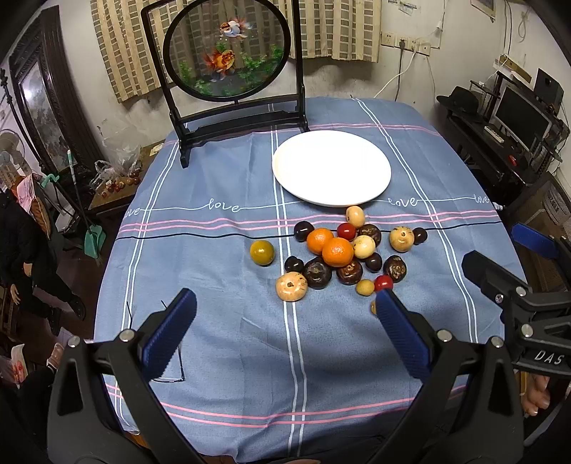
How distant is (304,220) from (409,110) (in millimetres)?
631

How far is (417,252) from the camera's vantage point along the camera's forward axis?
0.340m

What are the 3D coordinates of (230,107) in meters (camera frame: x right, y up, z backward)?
(-0.142, 0.312, -0.502)

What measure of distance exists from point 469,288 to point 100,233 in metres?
2.108

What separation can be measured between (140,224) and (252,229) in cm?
26.5

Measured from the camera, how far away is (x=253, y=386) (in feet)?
0.790

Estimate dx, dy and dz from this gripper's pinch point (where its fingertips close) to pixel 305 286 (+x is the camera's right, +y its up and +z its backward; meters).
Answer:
(0.030, -0.052, -0.176)

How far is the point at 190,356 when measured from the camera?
0.872 feet

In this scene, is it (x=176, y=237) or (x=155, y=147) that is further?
(x=155, y=147)

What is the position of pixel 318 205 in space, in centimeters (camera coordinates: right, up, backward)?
(6.5, 4.0, -41.9)

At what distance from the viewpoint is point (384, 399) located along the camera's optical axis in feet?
0.673

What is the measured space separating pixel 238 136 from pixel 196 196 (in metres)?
0.237

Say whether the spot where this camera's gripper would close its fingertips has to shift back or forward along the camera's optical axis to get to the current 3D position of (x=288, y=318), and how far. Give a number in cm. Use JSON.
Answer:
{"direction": "forward", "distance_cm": 16.8}

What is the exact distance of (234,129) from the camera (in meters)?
0.561

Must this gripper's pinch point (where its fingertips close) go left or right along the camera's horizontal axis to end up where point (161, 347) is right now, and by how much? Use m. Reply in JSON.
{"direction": "left", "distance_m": 0.050}

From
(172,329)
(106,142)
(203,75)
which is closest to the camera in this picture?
(172,329)

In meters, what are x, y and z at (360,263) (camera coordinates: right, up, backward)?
(0.123, -0.060, -0.340)

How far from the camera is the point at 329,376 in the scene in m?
0.241

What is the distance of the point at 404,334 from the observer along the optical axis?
7.5cm

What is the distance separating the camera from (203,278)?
0.345 metres

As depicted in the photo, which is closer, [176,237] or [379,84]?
[176,237]

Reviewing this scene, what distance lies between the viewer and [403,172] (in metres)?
0.447

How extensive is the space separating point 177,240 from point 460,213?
0.596m

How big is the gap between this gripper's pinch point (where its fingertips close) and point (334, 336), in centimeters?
20.0

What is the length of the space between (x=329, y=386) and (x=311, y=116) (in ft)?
2.207

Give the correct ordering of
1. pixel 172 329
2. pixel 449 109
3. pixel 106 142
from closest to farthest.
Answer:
pixel 172 329, pixel 106 142, pixel 449 109
